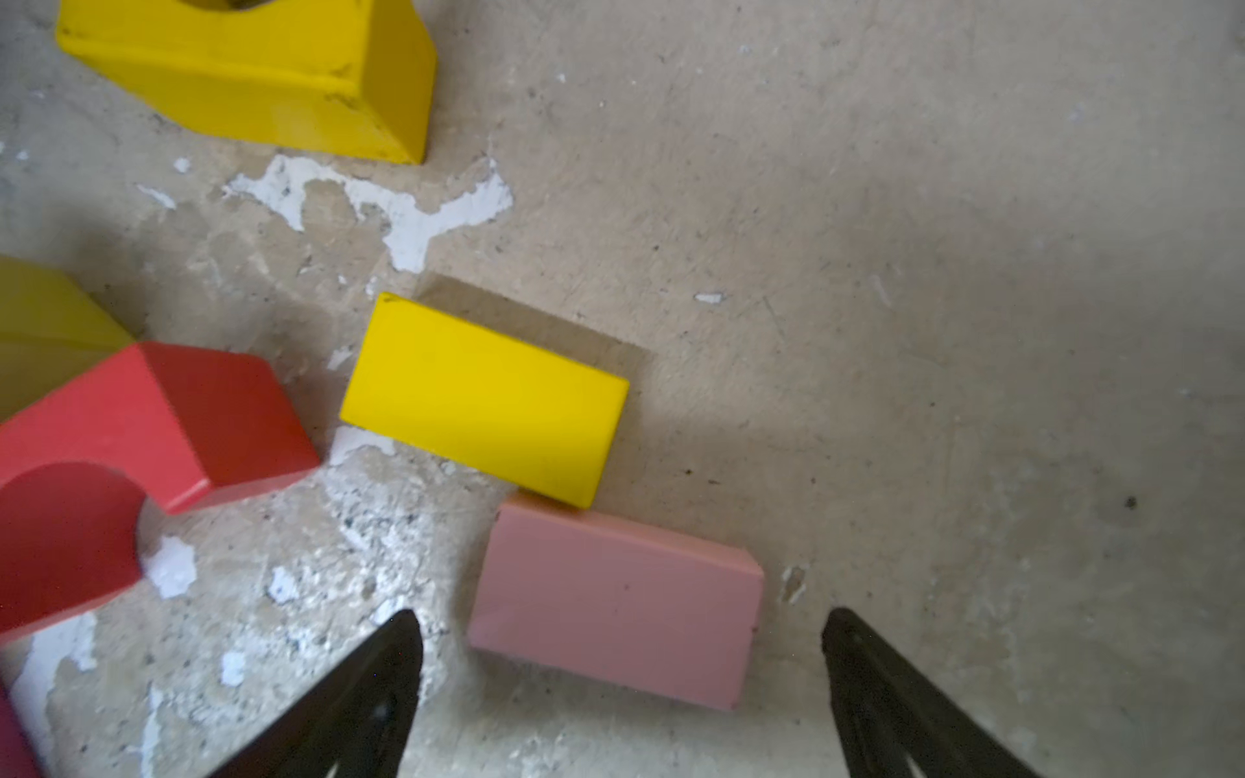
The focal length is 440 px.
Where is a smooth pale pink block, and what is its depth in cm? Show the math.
Location: (607, 598)
Edge pixels: (483, 566), (753, 635)
Apparent span = √((753 − 483)² + (635 − 566)²) = 279 px
True span ≈ 6.0 cm
Distance = focal length × true span ÷ apparent span = 440 × 6.0 ÷ 279 = 9.5 cm
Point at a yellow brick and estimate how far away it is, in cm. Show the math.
Location: (473, 395)
Edge pixels: (359, 355), (609, 446)
Apparent span = √((609 − 359)² + (446 − 355)²) = 266 px
True span ≈ 5.7 cm
Distance = focal length × true span ÷ apparent span = 440 × 5.7 ÷ 266 = 9.4 cm
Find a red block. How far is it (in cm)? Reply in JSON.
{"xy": [175, 425], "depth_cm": 8.0}
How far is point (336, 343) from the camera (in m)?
0.11
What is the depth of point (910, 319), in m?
0.11
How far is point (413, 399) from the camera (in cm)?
9.5
